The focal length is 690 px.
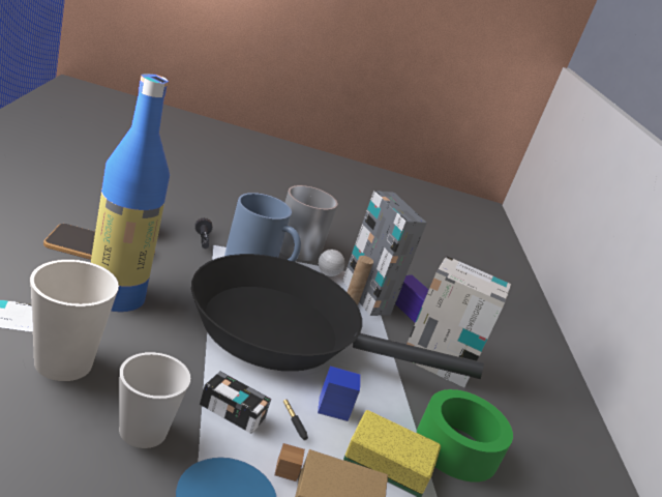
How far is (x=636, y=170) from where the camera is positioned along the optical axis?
1.116 m

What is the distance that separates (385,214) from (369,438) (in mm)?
376

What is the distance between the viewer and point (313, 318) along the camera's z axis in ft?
3.310

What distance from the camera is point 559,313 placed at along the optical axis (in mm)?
1249

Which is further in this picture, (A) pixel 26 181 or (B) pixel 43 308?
(A) pixel 26 181

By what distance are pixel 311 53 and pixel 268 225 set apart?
683 mm

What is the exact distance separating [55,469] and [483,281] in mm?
575

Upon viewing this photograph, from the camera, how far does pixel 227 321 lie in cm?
93.9

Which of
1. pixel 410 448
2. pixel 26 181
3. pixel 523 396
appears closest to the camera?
pixel 410 448

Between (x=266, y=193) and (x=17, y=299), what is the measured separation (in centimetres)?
59.6

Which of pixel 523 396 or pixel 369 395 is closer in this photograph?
pixel 369 395

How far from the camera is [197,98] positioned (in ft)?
5.383

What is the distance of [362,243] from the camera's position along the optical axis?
1090mm

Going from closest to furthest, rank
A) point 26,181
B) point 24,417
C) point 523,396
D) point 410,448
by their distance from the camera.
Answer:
point 24,417
point 410,448
point 523,396
point 26,181

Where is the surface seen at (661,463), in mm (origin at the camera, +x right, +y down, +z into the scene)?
(407, 264, 854)

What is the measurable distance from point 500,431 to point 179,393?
0.390m

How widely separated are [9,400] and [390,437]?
0.408 metres

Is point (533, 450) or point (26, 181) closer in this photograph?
point (533, 450)

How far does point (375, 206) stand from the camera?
1.060 meters

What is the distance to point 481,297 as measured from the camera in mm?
917

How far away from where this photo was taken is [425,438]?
31.44 inches

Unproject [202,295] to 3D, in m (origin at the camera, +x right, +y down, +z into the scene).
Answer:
(-0.176, 0.064, 0.948)

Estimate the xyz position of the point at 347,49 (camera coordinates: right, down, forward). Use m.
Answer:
(0.036, -0.453, 1.576)
